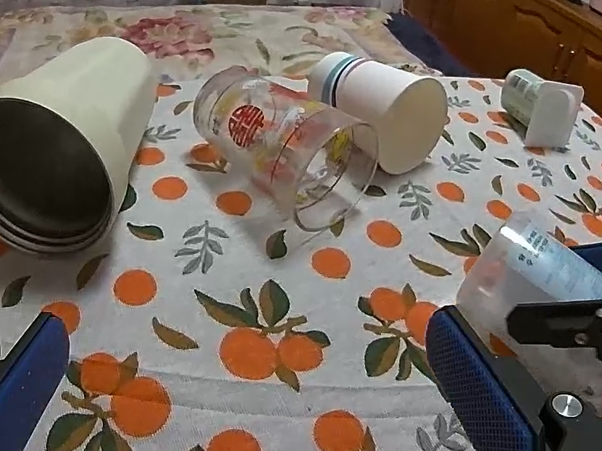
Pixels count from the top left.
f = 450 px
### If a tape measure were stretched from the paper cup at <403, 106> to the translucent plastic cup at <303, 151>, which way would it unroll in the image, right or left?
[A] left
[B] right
A

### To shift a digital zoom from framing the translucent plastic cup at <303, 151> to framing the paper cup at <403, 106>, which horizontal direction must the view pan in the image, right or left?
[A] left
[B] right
B

